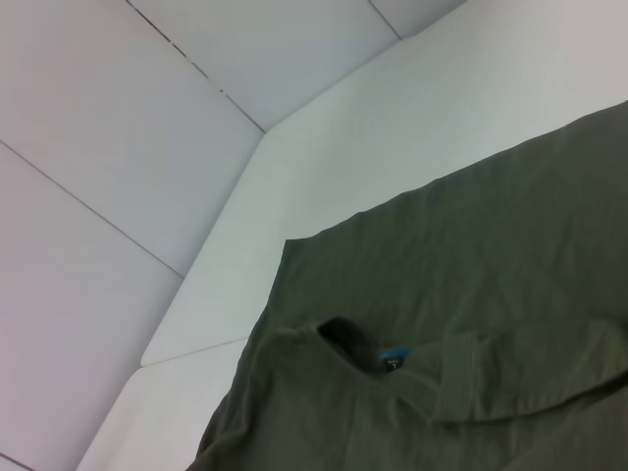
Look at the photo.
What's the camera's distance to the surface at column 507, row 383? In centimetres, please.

40.3

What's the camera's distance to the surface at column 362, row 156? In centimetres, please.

85.5

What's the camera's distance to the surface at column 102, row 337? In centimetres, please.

99.5

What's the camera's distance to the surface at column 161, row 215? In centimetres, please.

111.8

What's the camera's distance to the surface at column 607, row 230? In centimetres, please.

43.1

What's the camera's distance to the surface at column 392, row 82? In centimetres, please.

96.2

